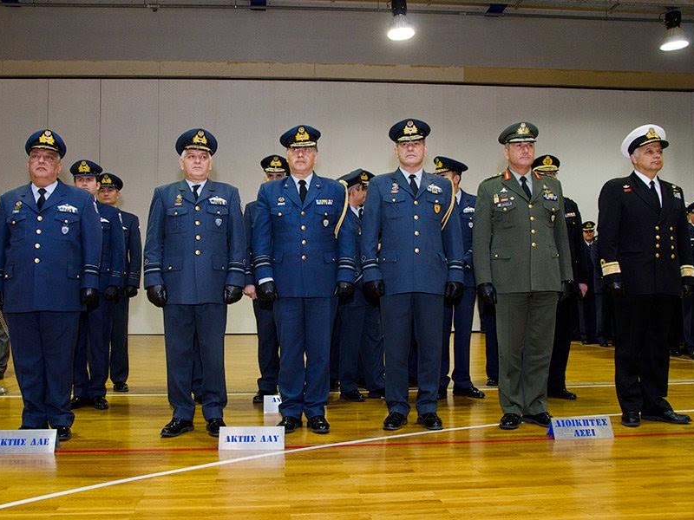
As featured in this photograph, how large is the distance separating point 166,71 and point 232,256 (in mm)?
9161

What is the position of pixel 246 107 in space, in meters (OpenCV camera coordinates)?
(-1.84, -2.80, 12.55)

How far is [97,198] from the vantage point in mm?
6295

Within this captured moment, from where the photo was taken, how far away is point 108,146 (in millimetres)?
12308

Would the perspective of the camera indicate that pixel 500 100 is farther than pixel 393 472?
Yes

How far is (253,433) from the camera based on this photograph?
12.6 ft

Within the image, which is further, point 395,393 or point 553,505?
point 395,393

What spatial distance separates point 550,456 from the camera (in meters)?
3.63

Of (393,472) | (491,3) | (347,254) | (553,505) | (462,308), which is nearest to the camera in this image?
(553,505)

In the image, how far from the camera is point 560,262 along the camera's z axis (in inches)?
177

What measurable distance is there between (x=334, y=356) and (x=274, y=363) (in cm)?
74

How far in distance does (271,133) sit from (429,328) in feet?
29.4

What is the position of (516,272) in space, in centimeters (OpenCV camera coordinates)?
(106, 8, 432)

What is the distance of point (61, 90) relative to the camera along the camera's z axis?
1220 cm

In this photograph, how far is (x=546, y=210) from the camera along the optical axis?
4.42 meters

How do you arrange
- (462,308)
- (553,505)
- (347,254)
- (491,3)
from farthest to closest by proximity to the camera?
(491,3), (462,308), (347,254), (553,505)

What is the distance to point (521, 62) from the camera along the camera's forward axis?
516 inches

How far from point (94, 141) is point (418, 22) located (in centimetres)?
636

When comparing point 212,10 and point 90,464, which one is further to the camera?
point 212,10

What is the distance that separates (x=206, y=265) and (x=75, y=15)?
33.0 ft

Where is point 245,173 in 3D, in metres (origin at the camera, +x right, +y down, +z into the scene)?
(-1.87, -1.59, 12.55)

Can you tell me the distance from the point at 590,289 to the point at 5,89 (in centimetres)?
1071

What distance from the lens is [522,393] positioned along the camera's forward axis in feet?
14.6
